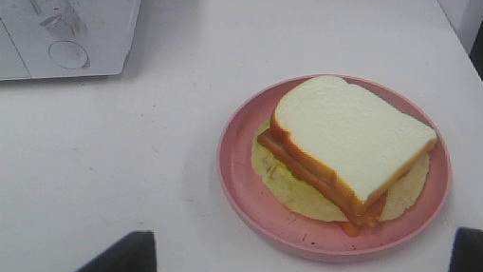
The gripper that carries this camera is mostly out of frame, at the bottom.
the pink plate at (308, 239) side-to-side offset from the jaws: 9 millimetres right
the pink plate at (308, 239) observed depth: 395 millimetres
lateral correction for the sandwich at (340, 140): Right
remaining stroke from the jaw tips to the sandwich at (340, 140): 278 millimetres
